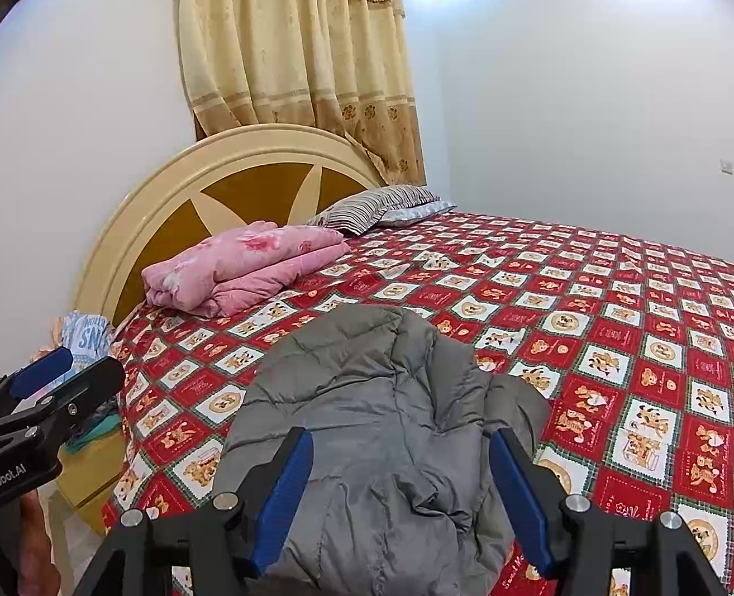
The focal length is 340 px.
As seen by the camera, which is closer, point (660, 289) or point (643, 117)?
point (660, 289)

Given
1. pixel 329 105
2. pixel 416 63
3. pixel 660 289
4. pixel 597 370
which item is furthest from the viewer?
pixel 416 63

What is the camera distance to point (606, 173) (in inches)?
69.20

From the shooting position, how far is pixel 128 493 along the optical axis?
30.4 centimetres

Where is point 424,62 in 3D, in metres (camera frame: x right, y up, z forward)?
(0.377, 1.825, 2.167)

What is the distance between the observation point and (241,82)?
1283mm

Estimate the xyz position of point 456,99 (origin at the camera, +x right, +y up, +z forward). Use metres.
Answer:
(0.646, 1.577, 2.310)

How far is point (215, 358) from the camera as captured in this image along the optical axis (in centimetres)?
59.7

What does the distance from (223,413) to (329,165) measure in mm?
1555

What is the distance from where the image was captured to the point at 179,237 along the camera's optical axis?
49.49 inches

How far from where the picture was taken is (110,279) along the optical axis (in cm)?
104.7

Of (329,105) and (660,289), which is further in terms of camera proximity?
(329,105)

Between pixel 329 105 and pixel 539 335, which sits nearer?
pixel 539 335

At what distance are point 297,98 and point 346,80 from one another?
1.182 ft

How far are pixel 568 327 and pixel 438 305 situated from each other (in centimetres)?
24.9

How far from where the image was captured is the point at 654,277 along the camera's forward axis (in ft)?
2.310

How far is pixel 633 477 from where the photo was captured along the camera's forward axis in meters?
0.233

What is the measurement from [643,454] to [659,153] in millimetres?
2218

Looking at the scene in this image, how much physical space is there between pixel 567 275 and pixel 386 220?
0.845 metres

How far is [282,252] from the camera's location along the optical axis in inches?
40.23

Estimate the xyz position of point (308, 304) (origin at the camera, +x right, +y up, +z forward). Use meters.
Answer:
(-0.131, -0.013, 0.764)

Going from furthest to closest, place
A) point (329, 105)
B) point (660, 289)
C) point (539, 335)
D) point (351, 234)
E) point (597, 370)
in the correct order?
point (329, 105) > point (351, 234) > point (660, 289) > point (539, 335) > point (597, 370)

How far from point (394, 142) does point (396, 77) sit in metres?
0.468
